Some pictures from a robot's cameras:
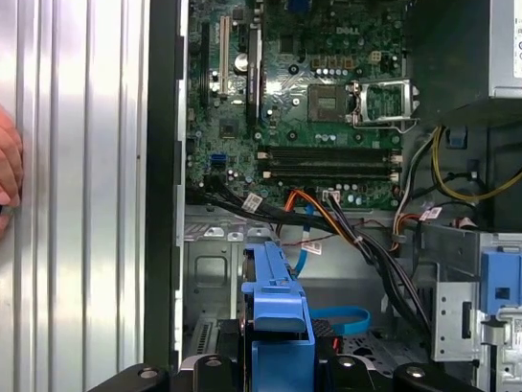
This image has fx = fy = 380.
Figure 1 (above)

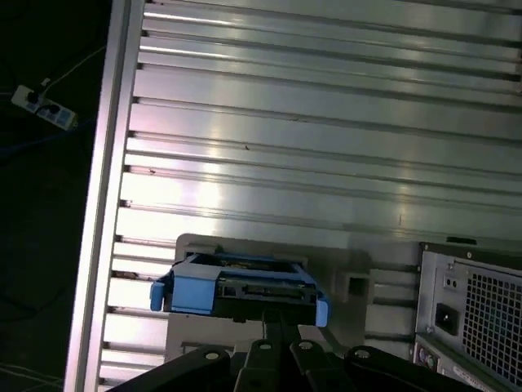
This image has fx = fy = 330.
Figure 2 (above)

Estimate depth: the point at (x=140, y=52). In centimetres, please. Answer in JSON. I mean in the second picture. {"value_cm": 37.2}
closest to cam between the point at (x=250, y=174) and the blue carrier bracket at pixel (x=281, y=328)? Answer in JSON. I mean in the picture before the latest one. {"value": "blue carrier bracket at pixel (x=281, y=328)"}
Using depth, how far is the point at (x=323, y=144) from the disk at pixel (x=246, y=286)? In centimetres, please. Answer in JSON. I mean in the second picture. {"value_cm": 21.7}
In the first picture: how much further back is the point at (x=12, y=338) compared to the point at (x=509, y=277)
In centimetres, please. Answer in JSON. {"value_cm": 14.6}
